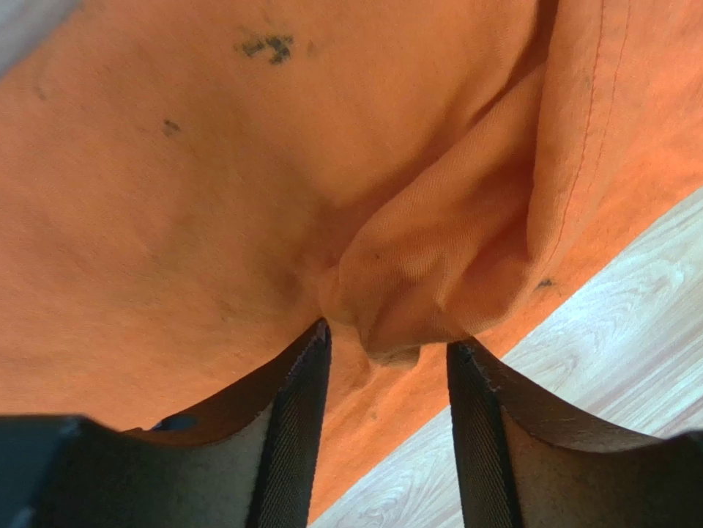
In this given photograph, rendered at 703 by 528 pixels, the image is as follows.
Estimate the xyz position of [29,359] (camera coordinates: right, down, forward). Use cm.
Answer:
(-8.4, 2.5, 13.0)

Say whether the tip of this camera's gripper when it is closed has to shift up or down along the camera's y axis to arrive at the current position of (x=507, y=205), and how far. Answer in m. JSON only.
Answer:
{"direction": "up", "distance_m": 0.036}

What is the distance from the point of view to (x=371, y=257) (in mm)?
128

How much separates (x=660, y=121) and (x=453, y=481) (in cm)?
17.6

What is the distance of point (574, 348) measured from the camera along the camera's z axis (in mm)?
196

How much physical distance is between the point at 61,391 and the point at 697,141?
204 millimetres

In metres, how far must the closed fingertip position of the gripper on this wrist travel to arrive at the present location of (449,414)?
0.071

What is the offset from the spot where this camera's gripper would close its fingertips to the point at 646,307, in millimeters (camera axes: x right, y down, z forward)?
(115, -2, 45)

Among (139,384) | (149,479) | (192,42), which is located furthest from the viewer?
(139,384)

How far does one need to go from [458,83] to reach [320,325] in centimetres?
7.4

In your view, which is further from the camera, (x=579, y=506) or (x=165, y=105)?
(x=165, y=105)

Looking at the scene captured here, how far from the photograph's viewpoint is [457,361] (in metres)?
0.111

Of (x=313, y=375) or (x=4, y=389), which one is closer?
(x=313, y=375)

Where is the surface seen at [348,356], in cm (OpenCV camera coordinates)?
(-0.1, 3.1, 15.8)

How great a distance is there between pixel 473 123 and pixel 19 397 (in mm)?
143

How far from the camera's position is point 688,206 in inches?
6.77

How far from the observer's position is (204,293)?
0.132 metres

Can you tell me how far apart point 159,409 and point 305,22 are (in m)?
0.118

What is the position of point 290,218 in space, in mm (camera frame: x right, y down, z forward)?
(-16, -12, 126)

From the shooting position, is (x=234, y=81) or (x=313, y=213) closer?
(x=234, y=81)

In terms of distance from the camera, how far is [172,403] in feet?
0.493

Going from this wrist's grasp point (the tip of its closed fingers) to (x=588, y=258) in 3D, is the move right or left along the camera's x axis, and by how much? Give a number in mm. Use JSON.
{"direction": "right", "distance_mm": 74}

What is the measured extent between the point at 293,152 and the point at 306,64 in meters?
0.021

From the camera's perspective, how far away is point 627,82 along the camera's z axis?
0.348ft

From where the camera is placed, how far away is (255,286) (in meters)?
0.135

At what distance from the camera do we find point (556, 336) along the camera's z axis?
0.189 m

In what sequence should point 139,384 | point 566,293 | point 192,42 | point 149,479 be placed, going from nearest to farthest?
1. point 149,479
2. point 192,42
3. point 139,384
4. point 566,293
